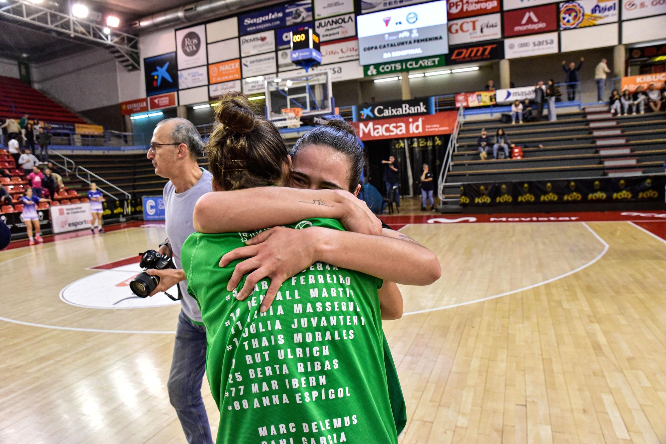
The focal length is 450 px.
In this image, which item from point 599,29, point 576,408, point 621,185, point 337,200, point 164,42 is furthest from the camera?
point 164,42

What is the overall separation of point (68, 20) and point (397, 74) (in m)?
15.8

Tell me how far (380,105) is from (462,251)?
9604 mm

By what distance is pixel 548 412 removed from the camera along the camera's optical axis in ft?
9.51

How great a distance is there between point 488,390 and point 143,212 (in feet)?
55.5

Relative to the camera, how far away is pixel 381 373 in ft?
3.14

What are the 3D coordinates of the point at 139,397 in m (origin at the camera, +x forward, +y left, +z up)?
(3.42, 1.46, -1.32)

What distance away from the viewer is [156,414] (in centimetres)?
315

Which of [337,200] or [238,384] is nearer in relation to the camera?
[238,384]

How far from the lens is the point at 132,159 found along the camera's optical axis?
22500 mm

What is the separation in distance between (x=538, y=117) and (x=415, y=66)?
5418mm

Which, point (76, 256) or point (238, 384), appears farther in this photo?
point (76, 256)

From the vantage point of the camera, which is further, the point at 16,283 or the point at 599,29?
the point at 599,29

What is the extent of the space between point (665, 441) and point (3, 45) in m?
31.8

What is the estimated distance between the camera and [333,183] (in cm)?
124

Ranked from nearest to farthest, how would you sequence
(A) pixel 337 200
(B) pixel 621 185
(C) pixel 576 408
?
(A) pixel 337 200 → (C) pixel 576 408 → (B) pixel 621 185

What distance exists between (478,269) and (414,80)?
16.8m

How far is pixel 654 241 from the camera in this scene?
7891mm

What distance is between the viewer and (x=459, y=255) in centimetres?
773

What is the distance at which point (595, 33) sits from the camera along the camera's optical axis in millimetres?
16969

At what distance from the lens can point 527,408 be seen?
296 centimetres

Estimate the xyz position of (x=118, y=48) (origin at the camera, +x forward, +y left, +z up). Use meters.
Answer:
(23.33, 11.02, 8.92)

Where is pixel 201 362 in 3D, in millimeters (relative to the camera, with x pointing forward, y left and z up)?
(2166, 629, -673)
